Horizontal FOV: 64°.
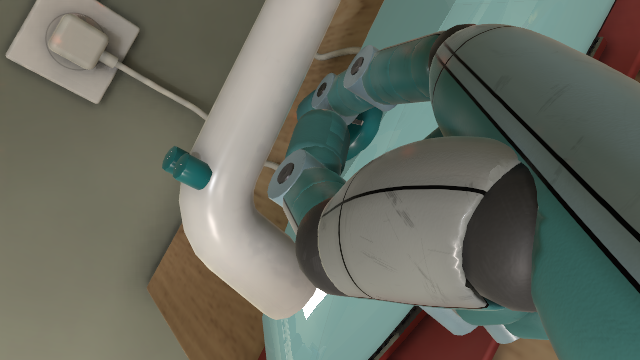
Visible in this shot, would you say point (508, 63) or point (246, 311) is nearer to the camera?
point (508, 63)

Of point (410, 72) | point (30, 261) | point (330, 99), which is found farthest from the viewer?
point (30, 261)

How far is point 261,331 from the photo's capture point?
372 mm

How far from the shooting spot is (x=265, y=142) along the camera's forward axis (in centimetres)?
21.8

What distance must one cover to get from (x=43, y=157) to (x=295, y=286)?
0.352 meters

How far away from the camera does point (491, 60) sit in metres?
0.110

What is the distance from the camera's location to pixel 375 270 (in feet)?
0.347

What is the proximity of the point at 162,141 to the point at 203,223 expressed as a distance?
1.135 ft

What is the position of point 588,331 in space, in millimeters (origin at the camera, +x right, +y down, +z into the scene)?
(35, 20, 66)

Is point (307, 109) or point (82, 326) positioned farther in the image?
point (82, 326)

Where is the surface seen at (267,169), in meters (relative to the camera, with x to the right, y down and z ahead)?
(-0.048, -0.009, 0.464)

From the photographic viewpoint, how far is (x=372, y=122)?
237mm

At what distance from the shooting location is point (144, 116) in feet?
1.702

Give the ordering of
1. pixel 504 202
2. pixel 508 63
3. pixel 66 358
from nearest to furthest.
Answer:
pixel 504 202, pixel 508 63, pixel 66 358

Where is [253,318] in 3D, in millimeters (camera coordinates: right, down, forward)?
(-50, 104, 385)

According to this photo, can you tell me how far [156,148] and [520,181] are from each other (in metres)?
0.492

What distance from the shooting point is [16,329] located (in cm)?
50.3

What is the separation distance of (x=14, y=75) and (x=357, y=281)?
452mm

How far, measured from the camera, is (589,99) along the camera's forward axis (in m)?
0.085

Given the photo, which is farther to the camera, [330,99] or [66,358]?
[66,358]

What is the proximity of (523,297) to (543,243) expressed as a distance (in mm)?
14

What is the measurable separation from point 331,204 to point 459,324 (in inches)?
2.55

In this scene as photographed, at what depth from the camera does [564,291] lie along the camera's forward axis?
7.1cm
